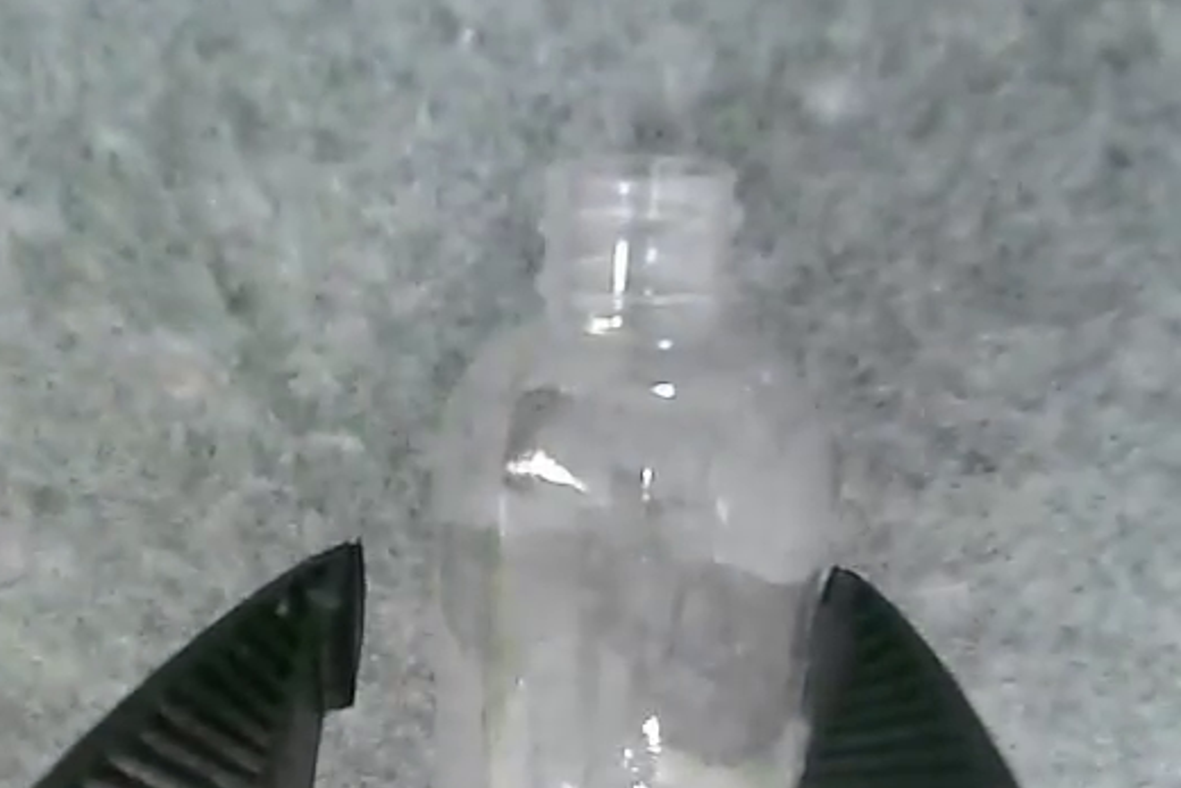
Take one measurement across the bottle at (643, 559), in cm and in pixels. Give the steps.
Physical size ≈ 5.1 cm
Edges: (437, 559), (830, 559)
Size in pixels = 830 - 437 = 393 px
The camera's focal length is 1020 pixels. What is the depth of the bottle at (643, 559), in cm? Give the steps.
Distance from the camera = focal length × physical size / size in pixels = 1020 × 5.1 / 393 = 13.2 cm
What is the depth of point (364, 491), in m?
0.14
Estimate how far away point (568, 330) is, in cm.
12.0
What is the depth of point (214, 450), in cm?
13.4
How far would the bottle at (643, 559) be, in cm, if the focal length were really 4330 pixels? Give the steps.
Distance from the camera = focal length × physical size / size in pixels = 4330 × 5.1 / 393 = 56.2 cm
